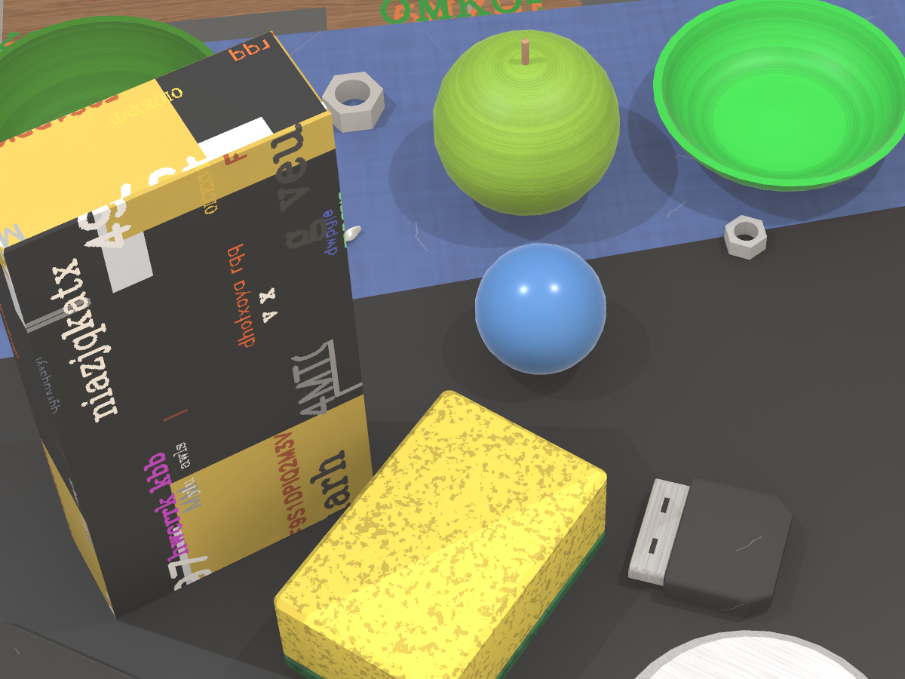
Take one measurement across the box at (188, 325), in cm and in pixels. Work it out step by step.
Real size ≈ 9.5 cm
Endpoints: (22, 379), (349, 274)
Apparent size = √((349 - 22)² + (379 - 274)²) = 343 px
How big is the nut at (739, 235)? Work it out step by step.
Real size ≈ 1.4 cm
Endpoints: (725, 232), (765, 242)
Apparent size = √((765 - 725)² + (242 - 232)²) = 41 px
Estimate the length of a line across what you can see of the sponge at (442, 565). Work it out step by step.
Real size ≈ 6.9 cm
Endpoints: (354, 500), (535, 634)
Apparent size = √((535 - 354)² + (634 - 500)²) = 225 px
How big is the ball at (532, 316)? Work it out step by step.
Real size ≈ 4.2 cm
Endpoints: (494, 355), (586, 262)
Apparent size = √((586 - 494)² + (355 - 262)²) = 131 px
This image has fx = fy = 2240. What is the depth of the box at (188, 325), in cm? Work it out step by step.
Distance = focal length · real size / apparent size = 2240 · 9.5 / 343 = 62.0 cm
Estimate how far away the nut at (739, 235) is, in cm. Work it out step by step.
Distance = focal length · real size / apparent size = 2240 · 1.4 / 41 = 76.5 cm
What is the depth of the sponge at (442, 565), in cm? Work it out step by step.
Distance = focal length · real size / apparent size = 2240 · 6.9 / 225 = 68.7 cm
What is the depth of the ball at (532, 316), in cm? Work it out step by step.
Distance = focal length · real size / apparent size = 2240 · 4.2 / 131 = 71.8 cm
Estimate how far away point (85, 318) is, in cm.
58.0
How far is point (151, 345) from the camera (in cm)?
60.1
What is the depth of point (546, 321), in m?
0.71
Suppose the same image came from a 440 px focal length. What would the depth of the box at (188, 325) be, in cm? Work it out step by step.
Distance = focal length · real size / apparent size = 440 · 9.5 / 343 = 12.2 cm
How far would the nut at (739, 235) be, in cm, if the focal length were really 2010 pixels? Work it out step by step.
Distance = focal length · real size / apparent size = 2010 · 1.4 / 41 = 68.6 cm
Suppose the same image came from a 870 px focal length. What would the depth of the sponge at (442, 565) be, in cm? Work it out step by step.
Distance = focal length · real size / apparent size = 870 · 6.9 / 225 = 26.7 cm
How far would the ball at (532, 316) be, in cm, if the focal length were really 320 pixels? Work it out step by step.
Distance = focal length · real size / apparent size = 320 · 4.2 / 131 = 10.3 cm
